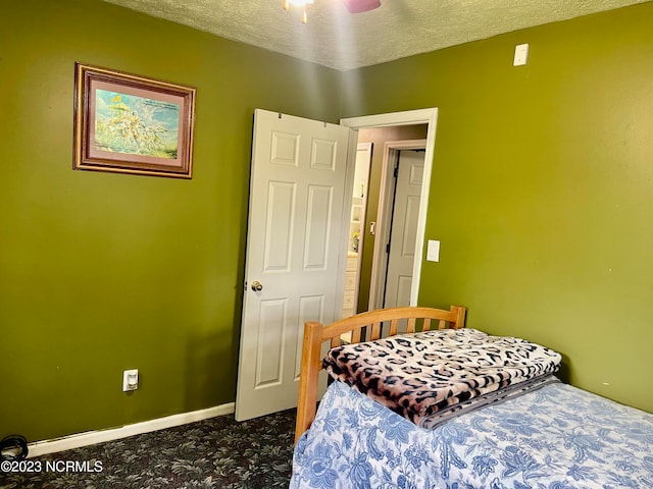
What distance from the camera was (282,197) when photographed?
2660mm

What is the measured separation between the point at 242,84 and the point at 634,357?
2.41 metres

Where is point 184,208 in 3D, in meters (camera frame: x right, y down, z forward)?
(-0.82, -0.21, 2.47)

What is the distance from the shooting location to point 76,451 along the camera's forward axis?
224cm

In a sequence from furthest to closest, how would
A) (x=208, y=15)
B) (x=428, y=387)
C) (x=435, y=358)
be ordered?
(x=208, y=15) → (x=435, y=358) → (x=428, y=387)

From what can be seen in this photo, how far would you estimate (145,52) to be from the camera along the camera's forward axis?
2254 mm

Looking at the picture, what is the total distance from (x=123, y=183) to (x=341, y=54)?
148 centimetres

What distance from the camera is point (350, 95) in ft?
9.72

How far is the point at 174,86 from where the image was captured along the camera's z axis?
7.70 feet

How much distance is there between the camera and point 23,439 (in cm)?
214

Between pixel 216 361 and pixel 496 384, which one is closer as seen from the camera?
pixel 496 384

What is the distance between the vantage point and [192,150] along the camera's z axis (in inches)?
96.3

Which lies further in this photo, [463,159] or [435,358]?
[463,159]

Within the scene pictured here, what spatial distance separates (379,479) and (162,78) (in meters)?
2.18

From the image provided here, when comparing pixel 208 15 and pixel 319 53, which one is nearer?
pixel 208 15

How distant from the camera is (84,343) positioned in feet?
7.43

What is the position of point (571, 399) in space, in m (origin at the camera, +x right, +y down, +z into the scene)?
(0.96, 0.61, 1.67)

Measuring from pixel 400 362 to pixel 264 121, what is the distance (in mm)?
1620

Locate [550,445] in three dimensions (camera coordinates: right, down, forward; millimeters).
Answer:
(677, 609, 1292)

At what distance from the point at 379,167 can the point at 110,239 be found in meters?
2.52

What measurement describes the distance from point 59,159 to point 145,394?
1371mm

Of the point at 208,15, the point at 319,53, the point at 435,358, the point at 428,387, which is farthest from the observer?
the point at 319,53

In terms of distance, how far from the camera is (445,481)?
51.0 inches
